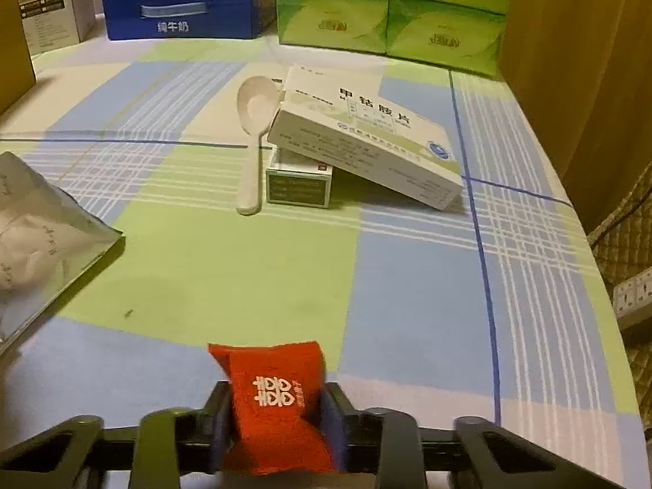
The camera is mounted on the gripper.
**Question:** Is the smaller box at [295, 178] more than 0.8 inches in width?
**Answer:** Yes.

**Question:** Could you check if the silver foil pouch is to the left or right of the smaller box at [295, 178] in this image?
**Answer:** Left.

